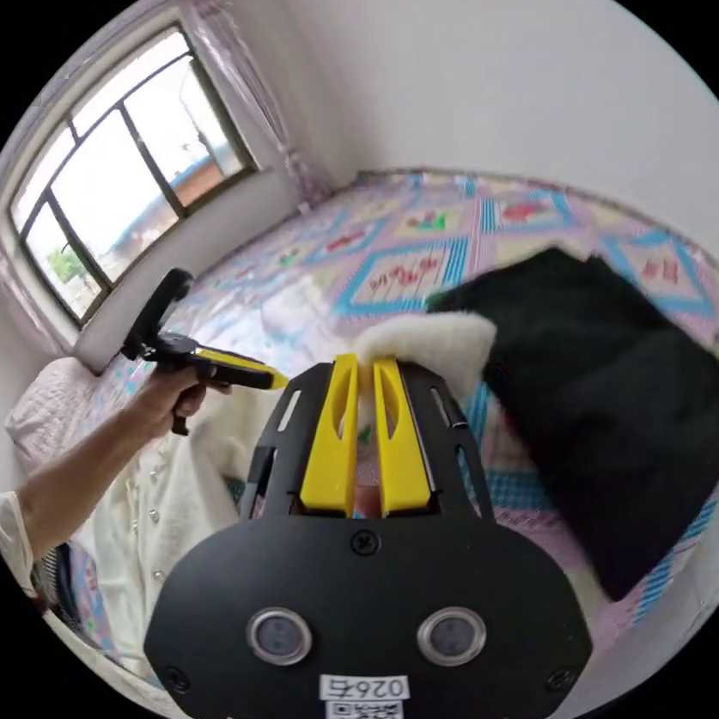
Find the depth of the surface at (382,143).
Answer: 105.9 cm.
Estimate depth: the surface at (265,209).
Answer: 146.0 cm.
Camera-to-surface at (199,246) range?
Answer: 141.7 cm.
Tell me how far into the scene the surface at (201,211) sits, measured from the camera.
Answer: 129.5 cm.
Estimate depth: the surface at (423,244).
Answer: 55.8 cm.
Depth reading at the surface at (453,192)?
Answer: 75.5 cm.
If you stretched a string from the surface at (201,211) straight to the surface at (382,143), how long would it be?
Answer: 125.6 cm.
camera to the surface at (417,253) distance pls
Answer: 53.8 cm.
